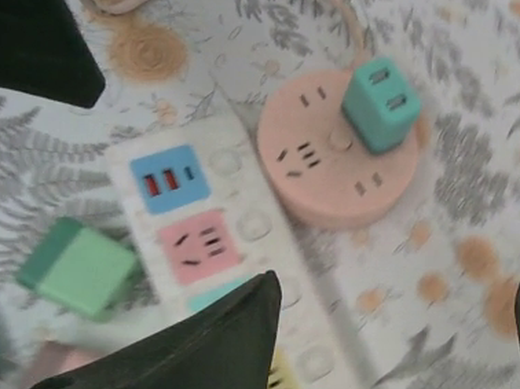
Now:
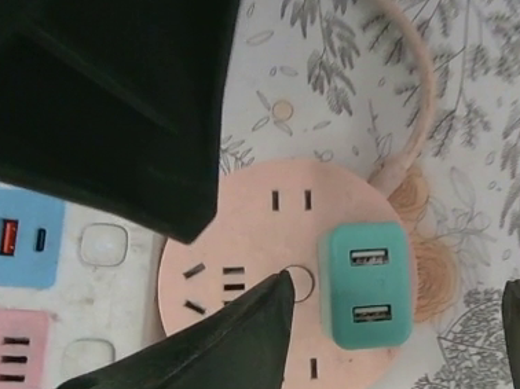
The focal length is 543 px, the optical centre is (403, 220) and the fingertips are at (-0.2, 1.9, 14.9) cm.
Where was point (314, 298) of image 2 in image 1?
[355, 142]
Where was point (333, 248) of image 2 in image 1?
[361, 80]
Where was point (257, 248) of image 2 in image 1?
[309, 128]
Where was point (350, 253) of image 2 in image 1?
[369, 79]
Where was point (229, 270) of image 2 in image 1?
[301, 147]
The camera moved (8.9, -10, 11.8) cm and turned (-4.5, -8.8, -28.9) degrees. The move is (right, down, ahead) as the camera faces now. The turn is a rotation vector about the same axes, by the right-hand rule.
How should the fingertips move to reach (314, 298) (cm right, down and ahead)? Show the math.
Match in image 1: (355, 142)
Lens distortion: small
Corrected for the turn = (355, 142) rotated by (4.5, 8.8, 28.9) degrees = (490, 106)
Disparity in y = 106 - 298 = -192 px
Pixels from centre = 106 - 220 = -114 px
Depth = (focal length · move down - pixels from centre · move ahead) / disparity = (543 · (-10) - (-114) · 11.8) / (-192) = (-5430 - (-1345.2)) / (-192) = -4084.8 / (-192) = 21.3 cm
Right of the camera = (x - centre x) · depth / focal length = (314 - 403) · 21.3 / 543 = -3.5 cm
Down from the camera = (y - centre y) · depth / focal length = (298 - 220) · 21.3 / 543 = 3.1 cm
Offset = (right, down, depth) - fingertips = (-3.5, 3.1, 21.3) - (-0.2, 1.9, 14.9) = (-3.3, 1.2, 6.4) cm
Would the fingertips close on that exact spot? no
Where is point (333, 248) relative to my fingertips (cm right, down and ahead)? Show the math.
Match in image 1: (361, 80)
Lens distortion: small
Corrected for the turn = (361, 80) rotated by (4.5, 8.8, 28.9) degrees = (527, 52)
Disparity in y = 52 - 248 = -196 px
Pixels from centre = 52 - 220 = -168 px
Depth = (focal length · move down - pixels from centre · move ahead) / disparity = (543 · (-10) - (-168) · 11.8) / (-196) = (-5430 - (-1982.4)) / (-196) = -3447.6 / (-196) = 17.6 cm
Right of the camera = (x - centre x) · depth / focal length = (333 - 403) · 17.6 / 543 = -2.3 cm
Down from the camera = (y - centre y) · depth / focal length = (248 - 220) · 17.6 / 543 = 0.9 cm
Offset = (right, down, depth) - fingertips = (-2.3, 0.9, 17.6) - (-0.2, 1.9, 14.9) = (-2.1, -1.0, 2.7) cm
Would the fingertips close on that exact spot? no
